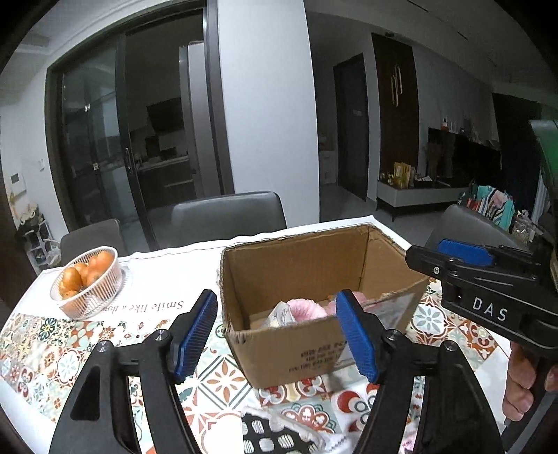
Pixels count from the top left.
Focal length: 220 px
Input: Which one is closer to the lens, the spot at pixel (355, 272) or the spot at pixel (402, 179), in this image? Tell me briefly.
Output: Looks like the spot at pixel (355, 272).
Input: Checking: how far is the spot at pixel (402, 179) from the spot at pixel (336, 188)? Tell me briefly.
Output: Estimated: 1413 mm.
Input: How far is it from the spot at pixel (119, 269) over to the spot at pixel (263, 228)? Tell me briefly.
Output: I'd say 453 mm.
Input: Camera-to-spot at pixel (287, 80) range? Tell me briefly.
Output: The camera is 1094 mm from the spot at pixel (287, 80).
